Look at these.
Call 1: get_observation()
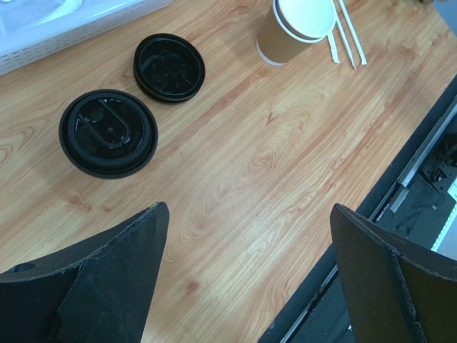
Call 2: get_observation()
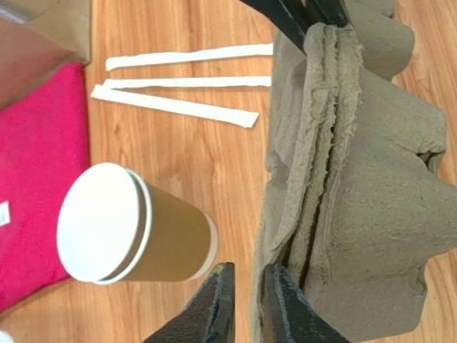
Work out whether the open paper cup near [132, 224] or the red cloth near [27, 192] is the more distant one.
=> The red cloth.
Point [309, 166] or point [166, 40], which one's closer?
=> Point [309, 166].
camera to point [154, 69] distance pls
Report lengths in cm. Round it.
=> 59 cm.
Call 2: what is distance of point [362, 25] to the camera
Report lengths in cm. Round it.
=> 24 cm.
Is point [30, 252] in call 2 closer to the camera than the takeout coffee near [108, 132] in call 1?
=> No.
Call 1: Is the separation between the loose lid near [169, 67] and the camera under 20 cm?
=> No.
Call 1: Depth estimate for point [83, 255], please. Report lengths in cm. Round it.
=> 9 cm.
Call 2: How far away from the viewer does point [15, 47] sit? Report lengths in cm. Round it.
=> 64 cm.
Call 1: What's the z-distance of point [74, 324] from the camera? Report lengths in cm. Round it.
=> 7 cm.
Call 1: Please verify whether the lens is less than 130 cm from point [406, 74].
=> Yes.
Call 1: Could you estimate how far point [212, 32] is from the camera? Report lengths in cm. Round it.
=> 47 cm.
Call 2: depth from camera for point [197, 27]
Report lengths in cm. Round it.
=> 57 cm.
